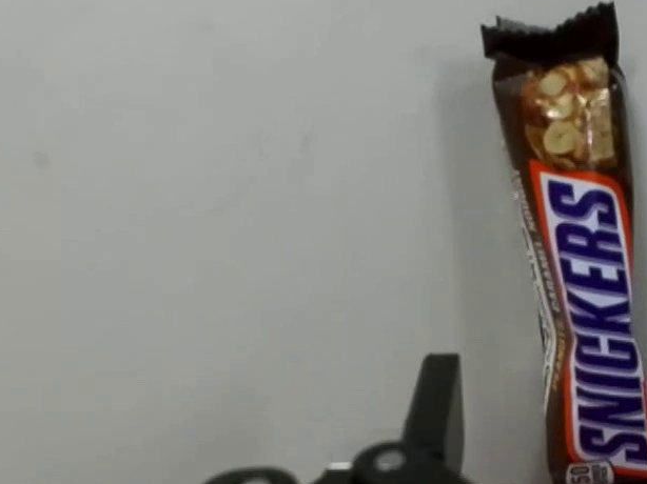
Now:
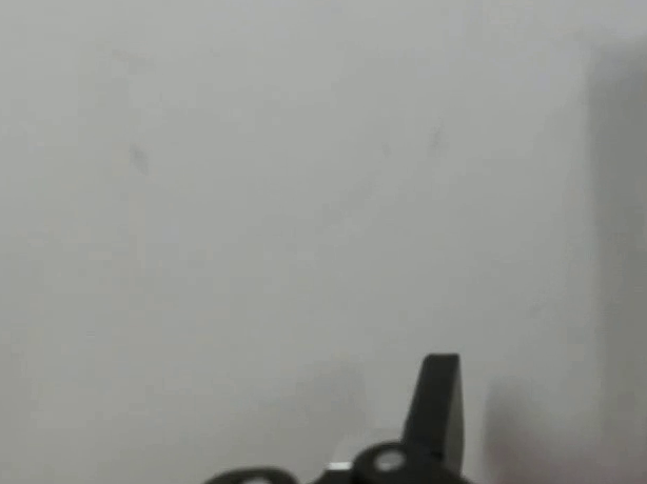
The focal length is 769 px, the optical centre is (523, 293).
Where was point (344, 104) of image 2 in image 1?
[222, 115]
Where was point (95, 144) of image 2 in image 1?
[0, 155]
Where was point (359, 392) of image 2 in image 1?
[249, 368]
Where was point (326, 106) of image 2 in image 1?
[206, 117]
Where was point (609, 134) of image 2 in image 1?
[457, 135]
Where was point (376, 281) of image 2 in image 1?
[259, 269]
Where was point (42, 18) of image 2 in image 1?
out of view
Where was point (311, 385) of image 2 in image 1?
[205, 363]
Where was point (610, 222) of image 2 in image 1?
[463, 211]
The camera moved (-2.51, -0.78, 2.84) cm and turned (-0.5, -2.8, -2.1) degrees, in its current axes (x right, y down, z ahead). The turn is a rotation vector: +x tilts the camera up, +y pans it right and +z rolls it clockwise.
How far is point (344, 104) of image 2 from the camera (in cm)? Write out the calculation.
Same point in image 1: (222, 115)
Lens distortion: small
With the camera's turn undone = (222, 115) rotated by (0.5, 2.8, 2.1) degrees = (271, 101)
Disparity in x = 271 - 344 = -73 px
Pixels from centre = 271 - 523 = -252 px
Depth = (focal length × move right - pixels from centre × move ahead) / disparity = (769 × (-2.51) - (-252) × 2.84) / (-73) = (-1930.19 - (-715.68)) / (-73) = -1214.51 / (-73) = 16.6 cm
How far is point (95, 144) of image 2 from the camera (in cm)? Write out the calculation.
Same point in image 1: (0, 155)
Lens distortion: small
With the camera's turn undone = (0, 155) rotated by (0.5, 2.8, 2.1) degrees = (58, 135)
Disparity in x = 58 - 95 = -37 px
Pixels from centre = 58 - 523 = -465 px
Depth = (focal length × move right - pixels from centre × move ahead) / disparity = (769 × (-2.51) - (-465) × 2.84) / (-37) = (-1930.19 - (-1320.6)) / (-37) = -609.59 / (-37) = 16.5 cm
